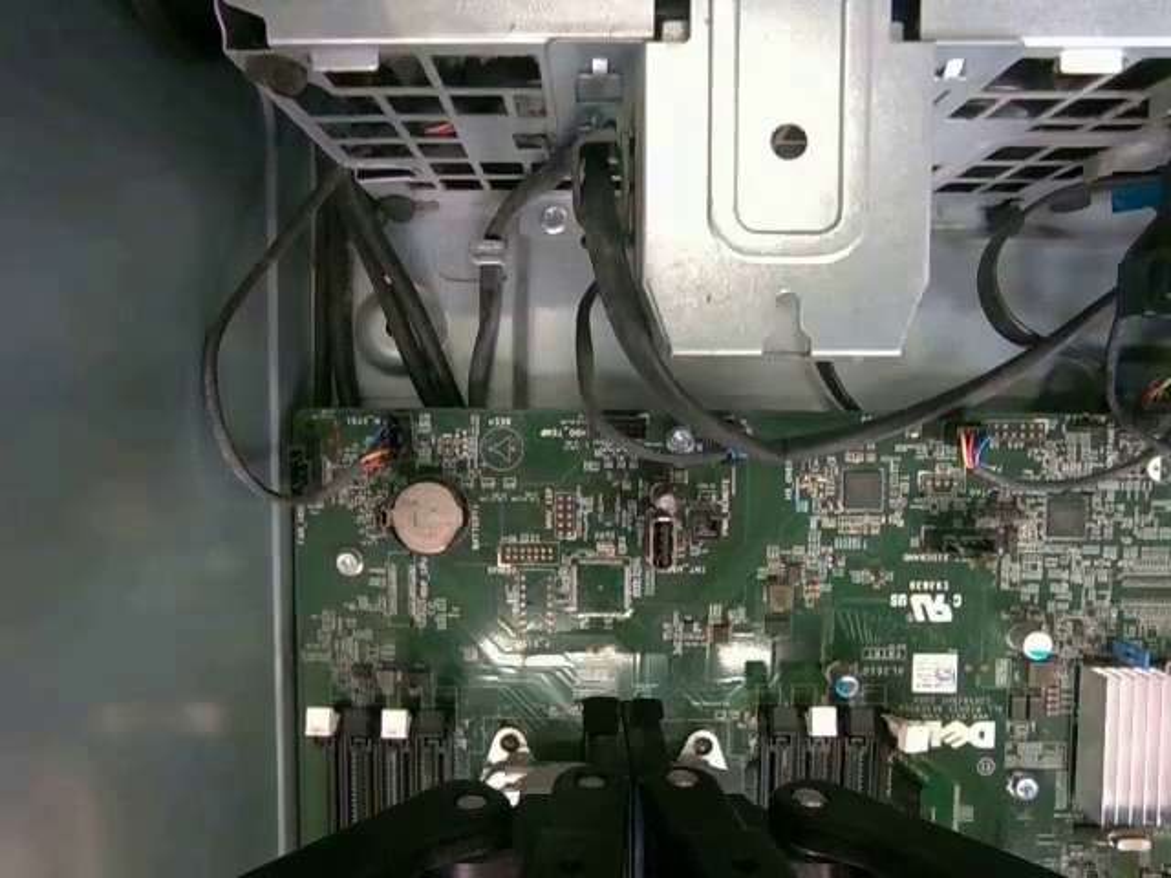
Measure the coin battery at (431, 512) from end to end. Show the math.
True size ≈ 2.1 cm
Endpoints: (402, 542), (456, 488)
Apparent size = √((456 − 402)² + (542 − 488)²) = 76 px
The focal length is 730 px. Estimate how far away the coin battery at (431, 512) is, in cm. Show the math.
Depth = focal length × true size ÷ apparent size = 730 × 2.1 ÷ 76 = 20.2 cm
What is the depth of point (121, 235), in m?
0.135
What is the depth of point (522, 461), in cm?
20.6
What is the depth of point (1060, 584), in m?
0.205
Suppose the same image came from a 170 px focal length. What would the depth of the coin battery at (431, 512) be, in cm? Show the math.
Depth = focal length × true size ÷ apparent size = 170 × 2.1 ÷ 76 = 4.7 cm
